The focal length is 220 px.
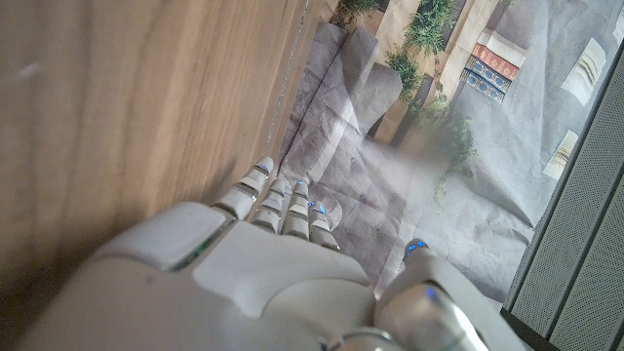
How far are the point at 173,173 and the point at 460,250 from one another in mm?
789

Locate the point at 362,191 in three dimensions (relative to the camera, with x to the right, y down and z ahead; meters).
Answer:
(0.134, 0.022, 0.627)

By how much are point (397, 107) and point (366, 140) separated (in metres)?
0.114

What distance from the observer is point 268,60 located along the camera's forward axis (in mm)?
206

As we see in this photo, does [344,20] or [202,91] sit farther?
[344,20]

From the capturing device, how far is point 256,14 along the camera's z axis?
14.3cm

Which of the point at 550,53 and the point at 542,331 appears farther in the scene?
the point at 542,331

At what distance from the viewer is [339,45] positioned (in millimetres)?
574

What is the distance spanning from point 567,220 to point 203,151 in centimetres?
184.5

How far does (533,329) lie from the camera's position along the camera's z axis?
119.6 cm

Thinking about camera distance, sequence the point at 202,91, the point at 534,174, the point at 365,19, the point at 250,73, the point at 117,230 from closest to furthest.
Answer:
the point at 117,230 < the point at 202,91 < the point at 250,73 < the point at 365,19 < the point at 534,174

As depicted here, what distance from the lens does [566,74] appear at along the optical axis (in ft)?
1.972

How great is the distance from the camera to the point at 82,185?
0.060 metres

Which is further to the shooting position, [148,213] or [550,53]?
[550,53]

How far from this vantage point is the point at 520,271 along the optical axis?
1323 millimetres

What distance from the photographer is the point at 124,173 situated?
0.241ft

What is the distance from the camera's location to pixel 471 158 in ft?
2.020

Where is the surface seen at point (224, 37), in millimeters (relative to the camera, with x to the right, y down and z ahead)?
(-46, -69, 112)

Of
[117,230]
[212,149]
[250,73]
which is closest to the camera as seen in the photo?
[117,230]

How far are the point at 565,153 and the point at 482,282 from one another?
1.407 feet

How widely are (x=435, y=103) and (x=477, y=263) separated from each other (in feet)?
1.546

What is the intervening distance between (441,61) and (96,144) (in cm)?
71.1

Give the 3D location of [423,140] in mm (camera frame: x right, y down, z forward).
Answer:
(305, -111, 616)
